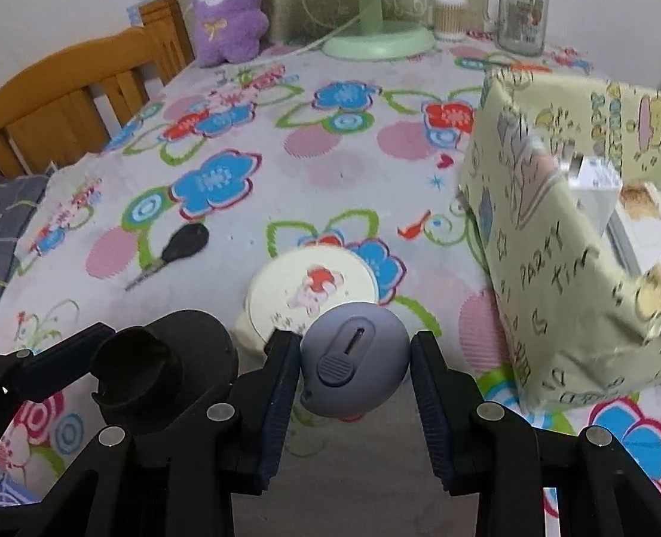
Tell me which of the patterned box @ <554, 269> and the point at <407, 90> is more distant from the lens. point at <407, 90>
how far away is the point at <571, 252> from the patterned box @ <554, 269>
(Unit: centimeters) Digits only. 1.2
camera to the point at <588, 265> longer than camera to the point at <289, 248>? no
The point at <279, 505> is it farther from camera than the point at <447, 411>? yes
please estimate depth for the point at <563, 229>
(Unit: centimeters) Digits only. 9.9
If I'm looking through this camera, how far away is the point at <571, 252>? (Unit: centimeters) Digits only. 9.4
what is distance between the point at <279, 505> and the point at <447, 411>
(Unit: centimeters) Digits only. 10.6
